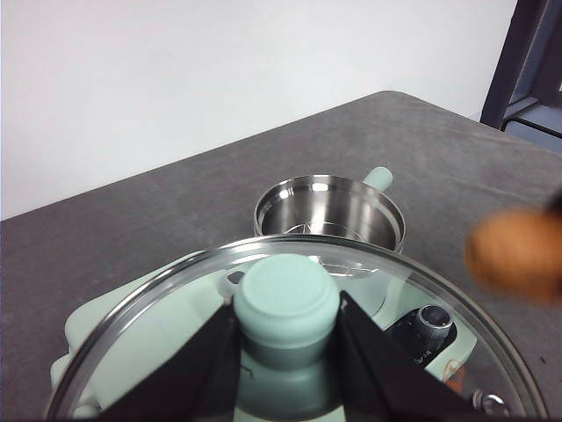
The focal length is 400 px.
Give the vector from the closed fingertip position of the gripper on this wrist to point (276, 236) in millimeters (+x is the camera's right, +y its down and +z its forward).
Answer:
(-7, -17, 70)

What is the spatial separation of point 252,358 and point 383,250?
0.292 ft

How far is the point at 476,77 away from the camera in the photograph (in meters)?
1.381

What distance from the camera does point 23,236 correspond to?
58.5cm

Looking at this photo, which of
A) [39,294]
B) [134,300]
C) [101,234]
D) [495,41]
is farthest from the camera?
[495,41]

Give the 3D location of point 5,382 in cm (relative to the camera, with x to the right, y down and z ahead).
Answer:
(-29.1, 17.7, 40.9)

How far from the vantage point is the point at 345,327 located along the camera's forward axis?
9.6cm

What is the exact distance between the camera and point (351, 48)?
35.73 inches

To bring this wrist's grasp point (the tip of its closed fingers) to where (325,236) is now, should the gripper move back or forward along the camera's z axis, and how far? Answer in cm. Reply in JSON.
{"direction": "forward", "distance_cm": 6.6}

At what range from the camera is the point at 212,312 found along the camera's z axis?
6.78 inches

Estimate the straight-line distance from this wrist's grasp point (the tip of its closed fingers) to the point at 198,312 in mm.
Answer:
62

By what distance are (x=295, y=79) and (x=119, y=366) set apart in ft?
2.549

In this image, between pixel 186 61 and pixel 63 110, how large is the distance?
0.677 ft

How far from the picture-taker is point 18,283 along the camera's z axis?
514 millimetres

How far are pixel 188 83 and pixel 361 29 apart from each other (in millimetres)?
435

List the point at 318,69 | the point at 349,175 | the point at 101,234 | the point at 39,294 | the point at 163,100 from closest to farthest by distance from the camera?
the point at 39,294 → the point at 101,234 → the point at 163,100 → the point at 349,175 → the point at 318,69

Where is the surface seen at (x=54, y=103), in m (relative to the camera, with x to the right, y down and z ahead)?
(-0.335, -0.155, 0.574)

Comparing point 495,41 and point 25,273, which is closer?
point 25,273

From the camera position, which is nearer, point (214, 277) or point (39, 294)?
point (214, 277)

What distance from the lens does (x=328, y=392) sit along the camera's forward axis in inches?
4.29

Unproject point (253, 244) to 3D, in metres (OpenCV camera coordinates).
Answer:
(-0.016, 0.016, 0.189)

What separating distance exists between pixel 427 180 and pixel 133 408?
0.727 metres

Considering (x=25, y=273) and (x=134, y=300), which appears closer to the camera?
(x=134, y=300)

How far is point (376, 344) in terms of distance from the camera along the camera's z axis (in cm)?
8.8

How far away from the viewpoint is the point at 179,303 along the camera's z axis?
169 millimetres

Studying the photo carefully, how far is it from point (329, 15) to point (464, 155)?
39.4 cm

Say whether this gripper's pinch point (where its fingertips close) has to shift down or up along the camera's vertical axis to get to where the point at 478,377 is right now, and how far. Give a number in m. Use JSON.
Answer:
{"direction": "down", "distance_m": 0.026}
